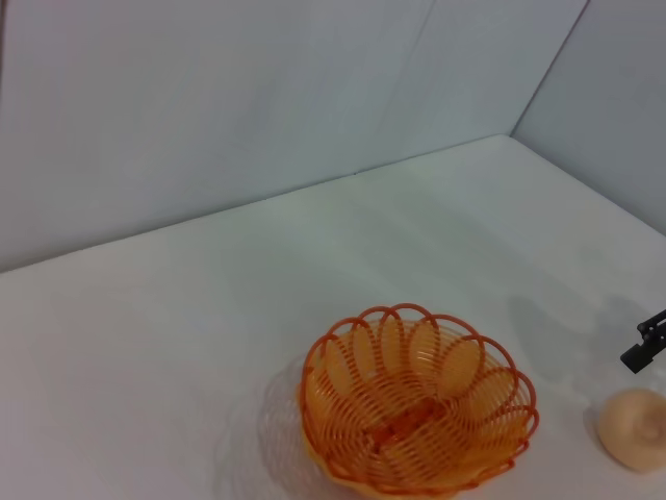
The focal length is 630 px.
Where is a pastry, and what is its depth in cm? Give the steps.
Location: (635, 428)
Edge pixels: (630, 389), (630, 470)
Size in the image = 470 - 389 = 81 px
Actual size: about 6.0 cm
Distance from the camera = focal length * actual size / size in the image = 630 * 6.0 / 81 = 46.7 cm
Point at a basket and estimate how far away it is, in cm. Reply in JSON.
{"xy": [416, 411], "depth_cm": 45.0}
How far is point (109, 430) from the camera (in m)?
0.359
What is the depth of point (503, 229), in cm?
72.4
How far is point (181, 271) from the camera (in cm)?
48.2
